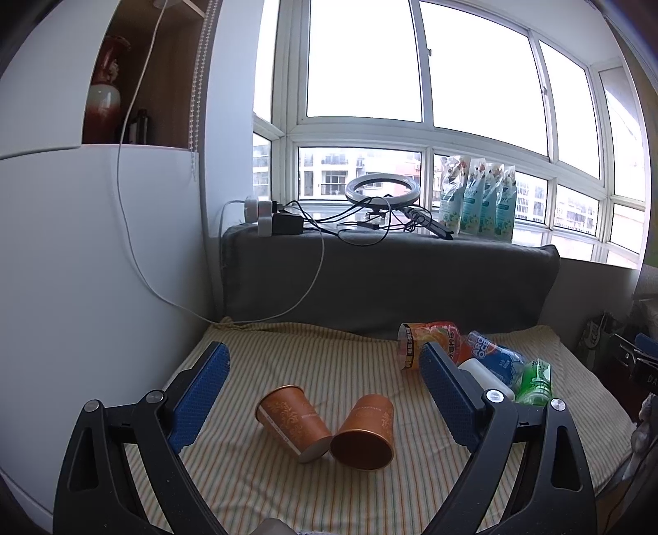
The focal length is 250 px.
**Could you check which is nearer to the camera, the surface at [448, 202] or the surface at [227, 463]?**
the surface at [227, 463]

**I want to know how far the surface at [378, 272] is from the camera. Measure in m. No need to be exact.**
about 0.51 m

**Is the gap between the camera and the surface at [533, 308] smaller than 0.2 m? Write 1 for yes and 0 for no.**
0

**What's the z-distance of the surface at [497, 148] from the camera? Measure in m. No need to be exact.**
about 1.05 m

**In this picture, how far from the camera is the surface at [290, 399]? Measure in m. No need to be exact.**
about 0.28 m

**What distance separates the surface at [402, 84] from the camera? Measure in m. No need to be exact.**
about 1.01 m

